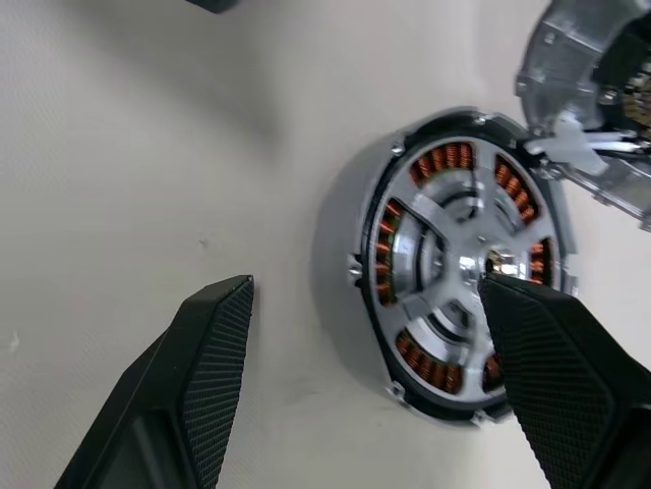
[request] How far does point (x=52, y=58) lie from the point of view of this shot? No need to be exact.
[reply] About 9 centimetres
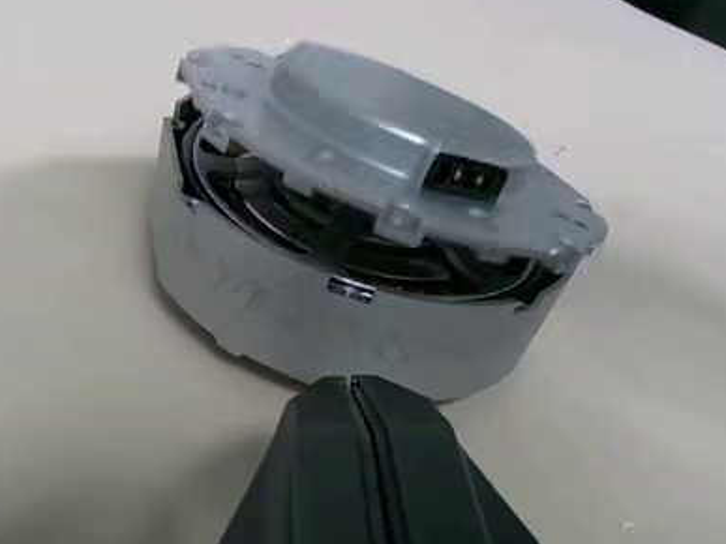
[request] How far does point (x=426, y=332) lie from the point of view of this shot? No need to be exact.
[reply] About 12 centimetres
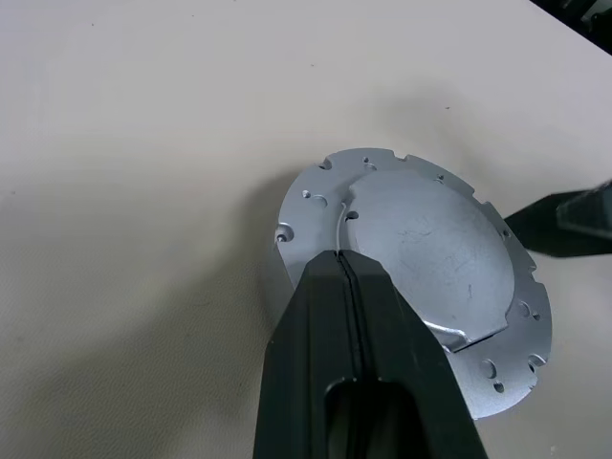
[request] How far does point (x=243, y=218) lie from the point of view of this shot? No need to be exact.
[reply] About 14 centimetres
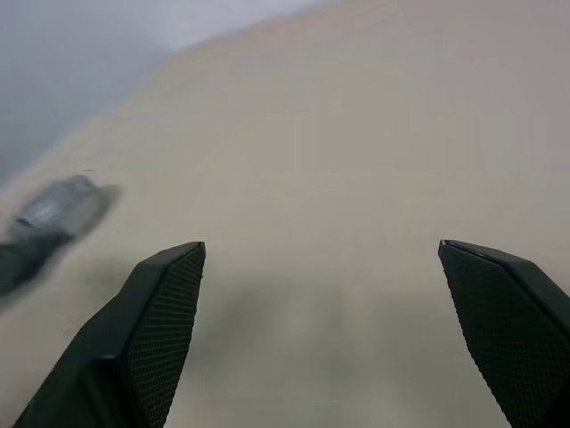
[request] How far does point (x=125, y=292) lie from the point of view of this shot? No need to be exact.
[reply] About 7 centimetres
